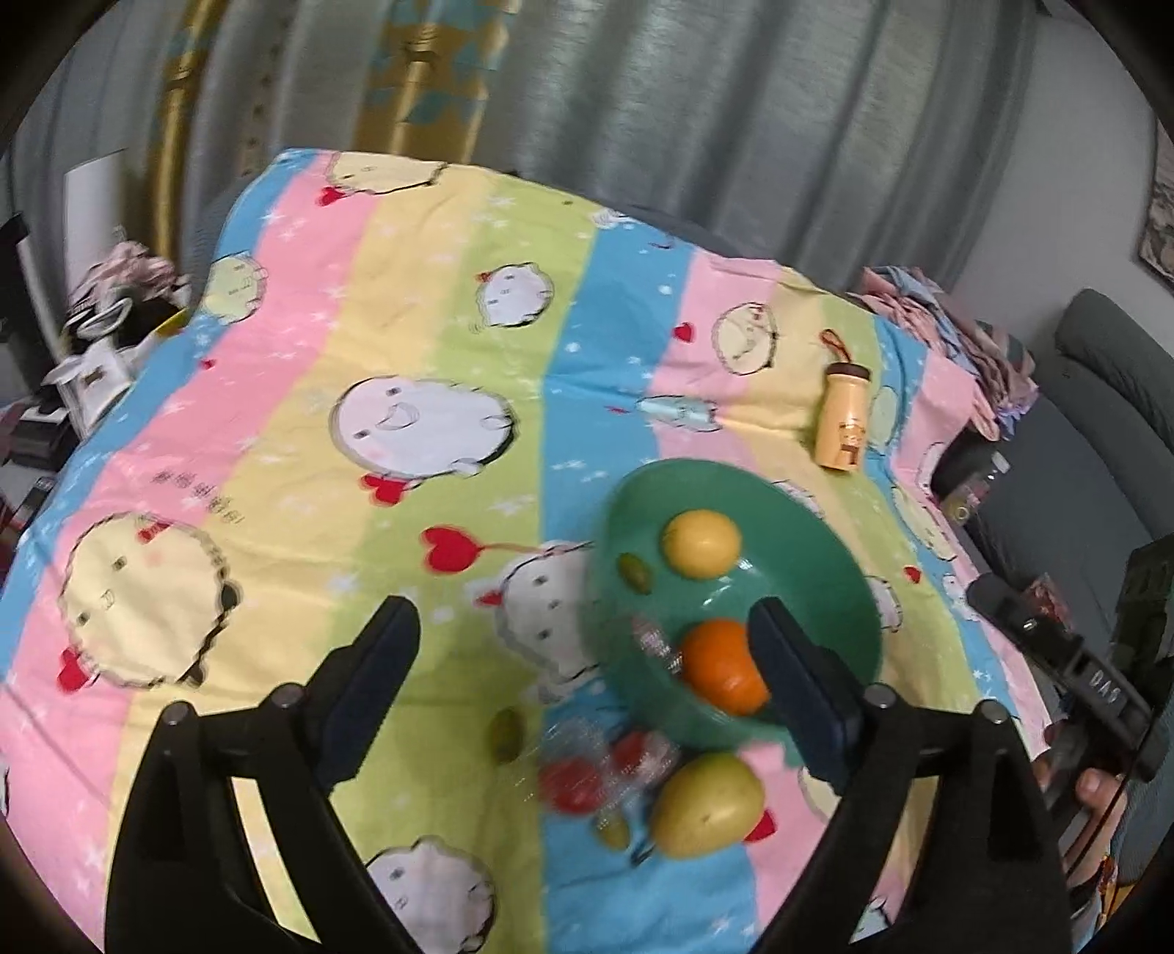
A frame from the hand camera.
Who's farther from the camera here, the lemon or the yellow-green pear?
The lemon

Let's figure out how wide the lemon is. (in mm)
62 mm

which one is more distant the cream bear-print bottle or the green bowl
The cream bear-print bottle

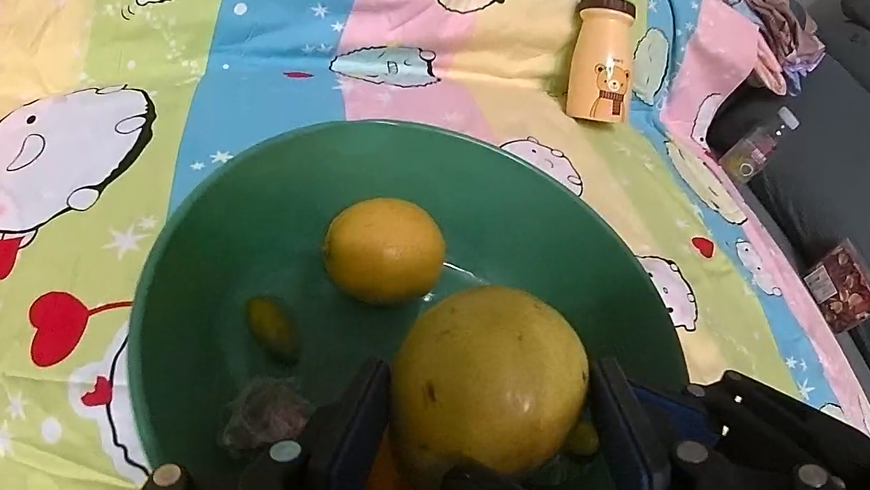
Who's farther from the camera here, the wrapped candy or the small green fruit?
The small green fruit

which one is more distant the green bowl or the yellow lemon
The yellow lemon

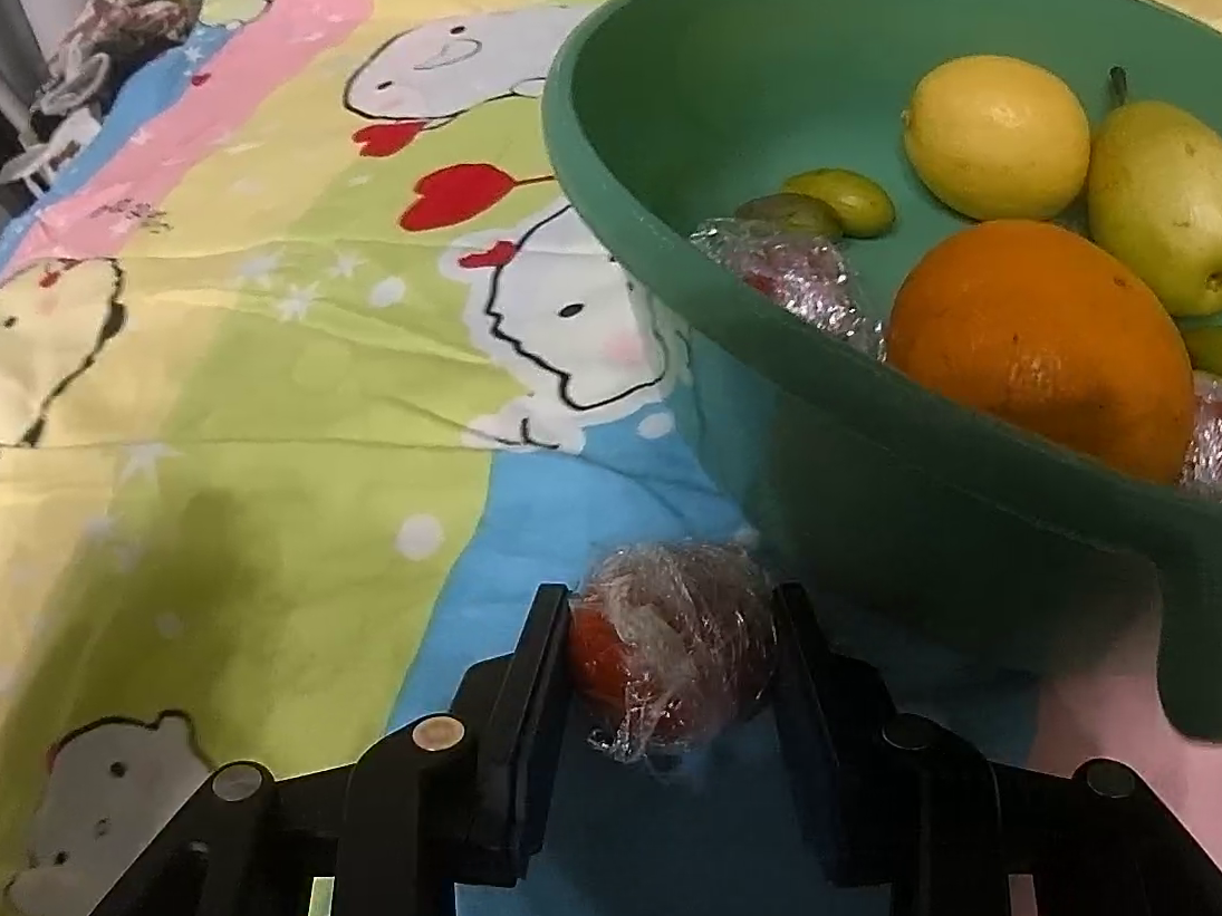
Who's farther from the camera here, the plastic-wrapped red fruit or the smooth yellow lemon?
The smooth yellow lemon

